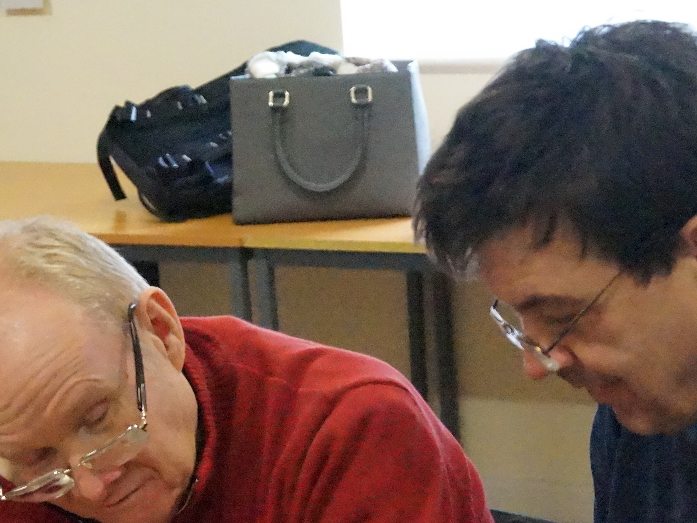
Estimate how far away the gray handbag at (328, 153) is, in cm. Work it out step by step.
Endpoints: (233, 142), (428, 142)
Physical size ≈ 35.2 cm
Size in the image = 428 - 233 = 195 px
Focal length ≈ 2360 px
Distance from the camera = focal length × physical size / size in the image = 2360 × 35.2 / 195 = 426.0 cm
